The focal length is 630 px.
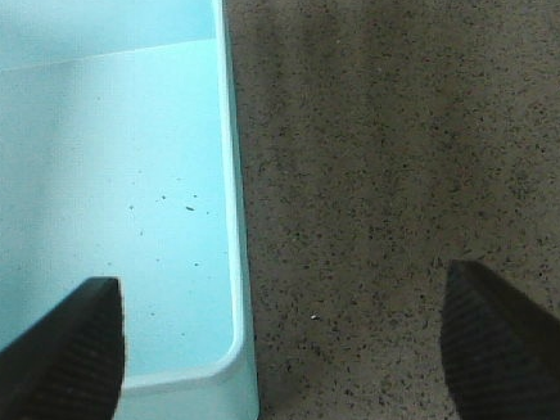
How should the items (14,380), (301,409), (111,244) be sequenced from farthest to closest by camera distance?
(111,244), (301,409), (14,380)

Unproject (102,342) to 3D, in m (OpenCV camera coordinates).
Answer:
(-0.028, 0.021, 0.103)

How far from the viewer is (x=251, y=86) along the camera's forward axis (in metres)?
0.458

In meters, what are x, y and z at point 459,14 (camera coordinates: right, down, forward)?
(0.138, -0.150, 0.471)

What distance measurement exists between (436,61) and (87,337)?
39.8 cm

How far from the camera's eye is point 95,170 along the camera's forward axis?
42.9 centimetres

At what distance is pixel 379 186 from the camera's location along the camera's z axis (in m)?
0.391

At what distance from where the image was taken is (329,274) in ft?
1.188

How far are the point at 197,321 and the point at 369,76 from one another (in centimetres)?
21.3

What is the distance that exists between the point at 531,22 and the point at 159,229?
308 mm

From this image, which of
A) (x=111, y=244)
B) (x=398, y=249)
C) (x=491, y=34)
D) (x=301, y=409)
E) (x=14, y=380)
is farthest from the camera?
(x=491, y=34)

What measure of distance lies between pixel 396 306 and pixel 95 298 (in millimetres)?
263

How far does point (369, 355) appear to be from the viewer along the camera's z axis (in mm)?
333

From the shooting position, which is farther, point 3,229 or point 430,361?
point 3,229

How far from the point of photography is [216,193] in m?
0.403

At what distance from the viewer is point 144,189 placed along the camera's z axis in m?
0.413

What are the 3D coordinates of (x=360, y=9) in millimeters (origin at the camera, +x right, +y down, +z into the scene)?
(64, -161, 492)

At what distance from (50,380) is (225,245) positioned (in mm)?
297

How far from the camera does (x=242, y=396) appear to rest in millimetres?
268

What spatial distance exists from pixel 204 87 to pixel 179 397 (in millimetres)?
267

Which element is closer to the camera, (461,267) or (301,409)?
(461,267)

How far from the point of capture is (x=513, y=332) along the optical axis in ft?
0.287

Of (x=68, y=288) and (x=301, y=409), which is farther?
(x=68, y=288)
